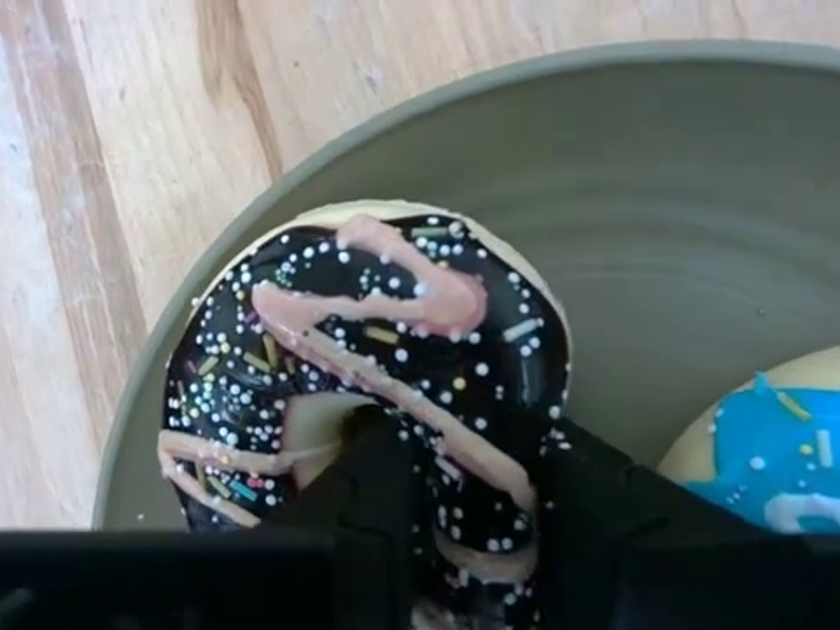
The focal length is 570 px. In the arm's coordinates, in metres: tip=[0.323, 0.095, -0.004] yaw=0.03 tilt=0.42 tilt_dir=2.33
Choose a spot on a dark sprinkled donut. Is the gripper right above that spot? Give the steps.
Dark sprinkled donut: pixel (371, 350)
Where the gripper would land: (465, 413)
Gap right in the picture ≈ -0.009 m
Gap up in the picture ≈ 0.015 m
Picture right, in the arm's axes = (cos(yaw), sin(yaw)) = (cos(0.03), sin(0.03)) = (1.000, 0.030)
Picture up, in the arm's axes = (-sin(yaw), cos(yaw)) = (-0.030, 1.000)
Move = gap right · picture right + gap up · picture up = -0.009 · (1.000, 0.030) + 0.015 · (-0.030, 1.000) = (-0.009, 0.015) m
Target = tip + move = (0.323, 0.095) + (-0.009, 0.015) = (0.314, 0.110) m
Distance to move = √((-0.009)² + 0.015²) = 0.017 m
Lined up (within 0.02 m)? 0.017 < 0.02, so yes
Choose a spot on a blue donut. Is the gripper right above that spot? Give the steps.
Blue donut: pixel (828, 436)
Where the gripper would land: (465, 413)
Gap right in the picture ≈ 0.050 m
Gap up in the picture ≈ 0.006 m (measured parallel to the ground, though from here the point appears below the landing spot)
Picture right, in the arm's axes = (cos(yaw), sin(yaw)) = (cos(0.03), sin(0.03)) = (1.000, 0.030)
Picture up, in the arm's axes = (-sin(yaw), cos(yaw)) = (-0.030, 1.000)
Move = gap right · picture right + gap up · picture up = 0.050 · (1.000, 0.030) + 0.006 · (-0.030, 1.000) = (0.050, 0.007) m
Target = tip + move = (0.323, 0.095) + (0.050, 0.007) = (0.373, 0.102) m
Distance to move = √(0.050² + 0.007²) = 0.050 m
Lined up (within 0.02 m)? 0.050 ≥ 0.02, so no
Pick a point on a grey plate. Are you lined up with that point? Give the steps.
Grey plate: pixel (688, 193)
Where the gripper would land: (465, 413)
Gap right in the picture ≈ 0.037 m
Gap up in the picture ≈ 0.040 m
Picture right, in the arm's axes = (cos(yaw), sin(yaw)) = (cos(0.03), sin(0.03)) = (1.000, 0.030)
Picture up, in the arm's axes = (-sin(yaw), cos(yaw)) = (-0.030, 1.000)
Move = gap right · picture right + gap up · picture up = 0.037 · (1.000, 0.030) + 0.040 · (-0.030, 1.000) = (0.036, 0.041) m
Target = tip + move = (0.323, 0.095) + (0.036, 0.041) = (0.359, 0.136) m
Distance to move = √(0.036² + 0.041²) = 0.055 m
Lined up (within 0.02 m)? 0.055 ≥ 0.02, so no
